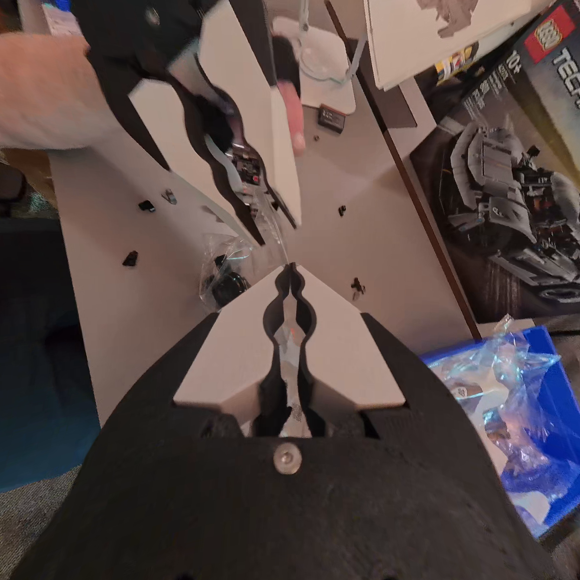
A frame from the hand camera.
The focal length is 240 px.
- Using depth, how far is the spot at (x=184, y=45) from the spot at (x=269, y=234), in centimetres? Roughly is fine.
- 26 centimetres
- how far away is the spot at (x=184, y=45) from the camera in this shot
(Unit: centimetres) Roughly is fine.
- 13 centimetres
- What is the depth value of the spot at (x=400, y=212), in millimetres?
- 483 millimetres
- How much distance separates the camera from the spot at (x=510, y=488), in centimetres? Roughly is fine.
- 32 centimetres
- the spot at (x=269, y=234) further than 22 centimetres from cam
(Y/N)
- Y
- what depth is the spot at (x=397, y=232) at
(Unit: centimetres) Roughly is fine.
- 47 centimetres
